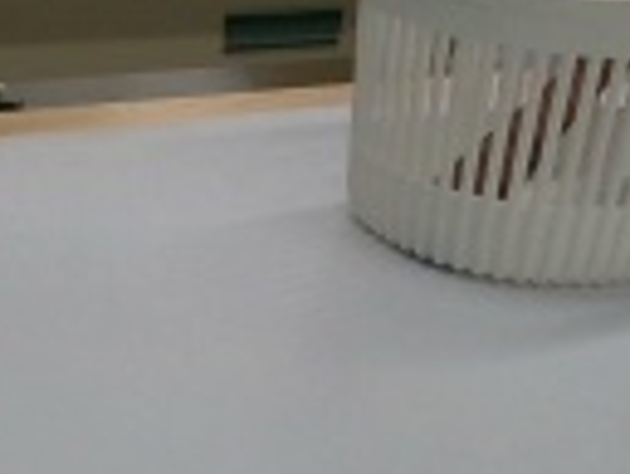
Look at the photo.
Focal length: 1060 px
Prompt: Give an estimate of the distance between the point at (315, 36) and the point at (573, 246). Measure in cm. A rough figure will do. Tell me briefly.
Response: Estimated: 143 centimeters.

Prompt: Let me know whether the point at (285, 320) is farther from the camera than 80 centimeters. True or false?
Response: false

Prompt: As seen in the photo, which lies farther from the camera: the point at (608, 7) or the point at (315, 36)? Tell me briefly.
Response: It's the point at (315, 36).

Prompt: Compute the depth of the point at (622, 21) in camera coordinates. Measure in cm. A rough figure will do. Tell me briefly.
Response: About 33 centimeters from the camera.

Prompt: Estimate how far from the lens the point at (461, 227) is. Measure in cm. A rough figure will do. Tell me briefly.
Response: The camera is 37 centimeters from the point at (461, 227).

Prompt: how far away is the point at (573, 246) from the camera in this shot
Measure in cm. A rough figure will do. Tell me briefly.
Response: 37 centimeters from the camera.

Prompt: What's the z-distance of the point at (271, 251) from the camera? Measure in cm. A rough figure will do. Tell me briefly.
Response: Roughly 38 centimeters.

